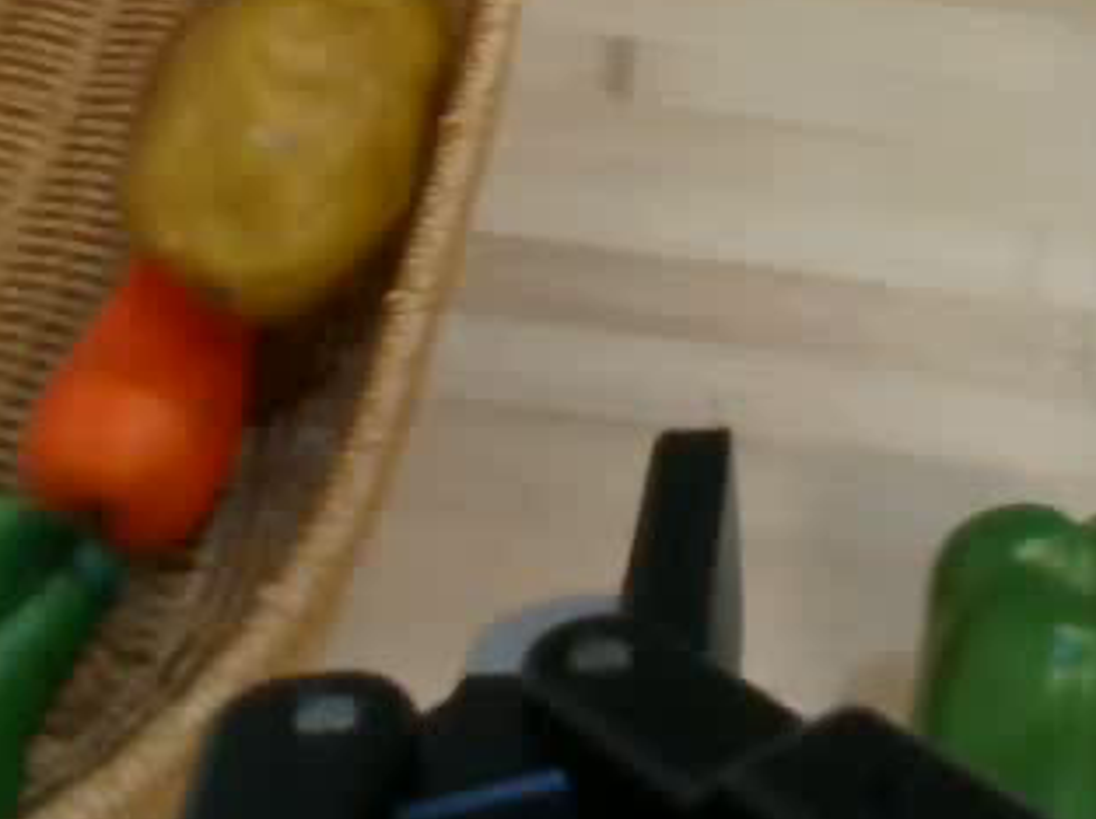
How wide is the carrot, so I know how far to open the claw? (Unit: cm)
3.9 centimeters
